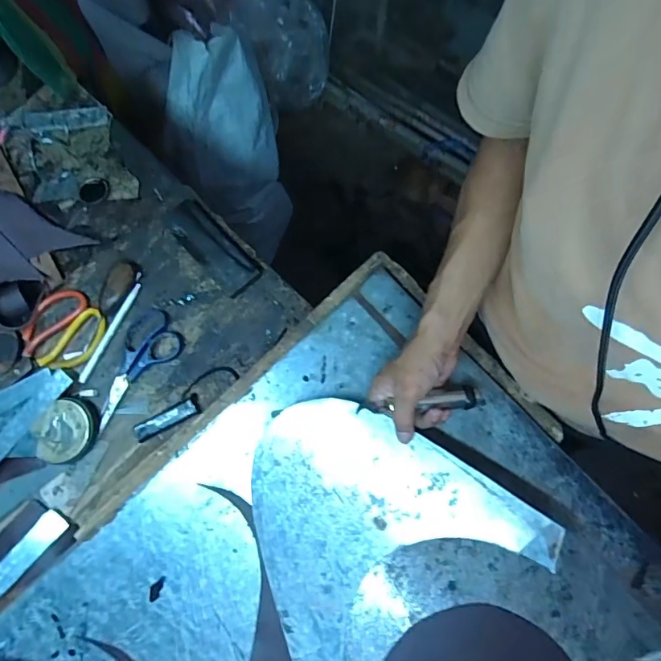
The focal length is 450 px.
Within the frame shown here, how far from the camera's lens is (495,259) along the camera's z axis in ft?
1.53

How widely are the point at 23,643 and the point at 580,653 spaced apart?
1.984 ft

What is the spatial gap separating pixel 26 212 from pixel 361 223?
1.06 m

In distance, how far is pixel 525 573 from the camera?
50.0 cm

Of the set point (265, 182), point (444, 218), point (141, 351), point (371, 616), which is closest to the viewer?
point (371, 616)

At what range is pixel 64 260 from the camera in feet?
2.06

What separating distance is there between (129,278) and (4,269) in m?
0.18

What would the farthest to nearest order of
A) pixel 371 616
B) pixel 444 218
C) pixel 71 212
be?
1. pixel 444 218
2. pixel 71 212
3. pixel 371 616

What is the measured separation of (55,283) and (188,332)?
199 mm

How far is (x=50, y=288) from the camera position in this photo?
0.61 metres

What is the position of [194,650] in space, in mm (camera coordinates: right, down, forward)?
(-149, 349, 492)

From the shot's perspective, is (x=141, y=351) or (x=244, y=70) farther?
(x=244, y=70)

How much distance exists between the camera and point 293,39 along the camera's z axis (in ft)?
4.60

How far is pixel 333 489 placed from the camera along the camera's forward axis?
503 mm

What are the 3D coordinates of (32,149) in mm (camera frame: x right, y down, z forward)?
(-439, -267, 664)

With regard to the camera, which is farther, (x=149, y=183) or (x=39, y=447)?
(x=149, y=183)

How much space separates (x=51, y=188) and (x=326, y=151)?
3.668ft

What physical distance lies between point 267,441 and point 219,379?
10.6 centimetres

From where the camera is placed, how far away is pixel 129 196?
2.129 ft

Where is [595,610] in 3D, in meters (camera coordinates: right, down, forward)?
(0.290, 0.307, 0.493)

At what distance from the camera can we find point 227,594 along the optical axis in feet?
1.65

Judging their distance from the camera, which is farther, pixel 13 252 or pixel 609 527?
pixel 13 252

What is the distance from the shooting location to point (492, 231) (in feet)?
1.50
